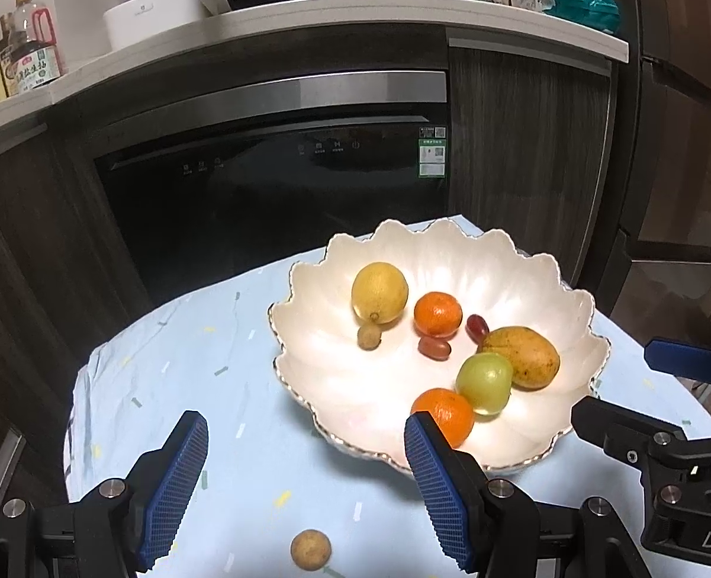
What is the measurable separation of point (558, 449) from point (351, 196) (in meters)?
0.462

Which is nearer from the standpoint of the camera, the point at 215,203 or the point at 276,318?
the point at 276,318

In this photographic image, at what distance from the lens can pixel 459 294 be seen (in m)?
0.376

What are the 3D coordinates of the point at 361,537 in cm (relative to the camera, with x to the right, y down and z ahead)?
(0.9, 16.3, 20.0)

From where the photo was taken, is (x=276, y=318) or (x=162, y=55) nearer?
(x=276, y=318)

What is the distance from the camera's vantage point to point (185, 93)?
1.438 feet

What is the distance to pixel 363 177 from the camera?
0.553 m

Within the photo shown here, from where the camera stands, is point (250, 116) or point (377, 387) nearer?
point (377, 387)

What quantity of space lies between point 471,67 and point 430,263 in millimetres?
321

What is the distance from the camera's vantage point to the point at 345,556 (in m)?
0.189

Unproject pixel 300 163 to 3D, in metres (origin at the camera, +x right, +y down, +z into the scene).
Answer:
(-0.080, -0.193, 0.531)

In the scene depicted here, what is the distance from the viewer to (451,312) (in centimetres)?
32.0

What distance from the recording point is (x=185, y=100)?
1.459 feet

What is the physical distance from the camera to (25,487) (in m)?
0.282

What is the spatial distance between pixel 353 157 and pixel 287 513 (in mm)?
479

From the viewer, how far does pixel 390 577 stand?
177mm

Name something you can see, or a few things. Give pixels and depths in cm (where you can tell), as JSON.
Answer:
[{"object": "white bowl", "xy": [369, 394], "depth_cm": 28.8}, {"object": "pale countertop", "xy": [250, 30], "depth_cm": 37.4}, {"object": "light blue tablecloth", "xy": [203, 394], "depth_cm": 29.3}, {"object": "pale blue tablecloth", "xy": [238, 453], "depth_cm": 24.9}, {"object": "large soy sauce bottle", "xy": [32, 57]}, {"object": "black built-in dishwasher", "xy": [275, 187], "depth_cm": 55.2}]

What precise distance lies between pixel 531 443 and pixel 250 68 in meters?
0.537
